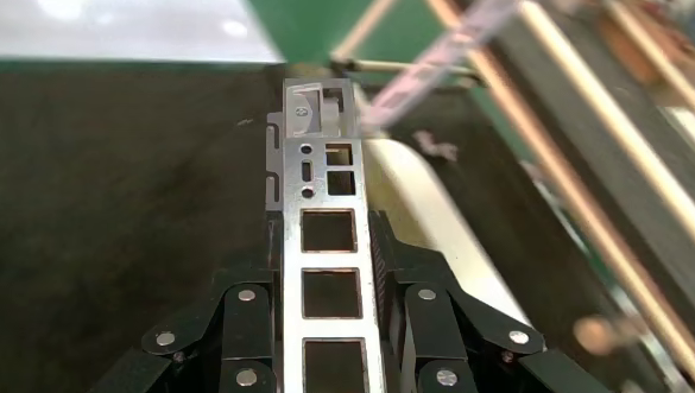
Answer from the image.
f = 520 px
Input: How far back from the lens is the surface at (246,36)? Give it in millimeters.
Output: approximately 676 mm
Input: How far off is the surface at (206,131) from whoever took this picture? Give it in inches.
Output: approximately 15 in
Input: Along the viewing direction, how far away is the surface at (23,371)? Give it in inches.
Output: approximately 9 in
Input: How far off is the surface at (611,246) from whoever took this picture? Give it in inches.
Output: approximately 34 in
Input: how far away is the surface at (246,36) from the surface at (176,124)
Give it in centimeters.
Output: approximately 35 cm
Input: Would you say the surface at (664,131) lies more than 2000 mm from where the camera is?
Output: no
